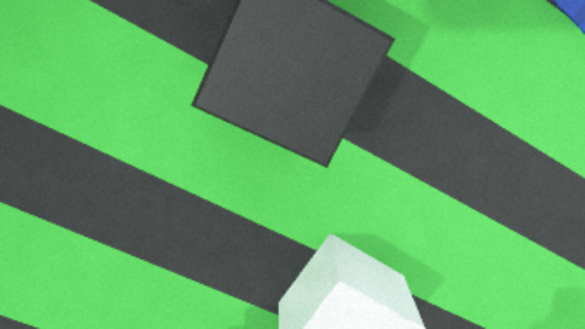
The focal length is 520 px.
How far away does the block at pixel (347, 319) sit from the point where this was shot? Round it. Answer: 12 cm
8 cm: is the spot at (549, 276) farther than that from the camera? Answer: yes
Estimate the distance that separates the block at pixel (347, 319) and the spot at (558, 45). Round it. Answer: 9 cm
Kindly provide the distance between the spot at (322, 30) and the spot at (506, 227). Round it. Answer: 9 cm
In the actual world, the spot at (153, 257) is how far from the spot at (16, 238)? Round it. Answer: 3 cm
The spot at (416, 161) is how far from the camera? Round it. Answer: 14 cm
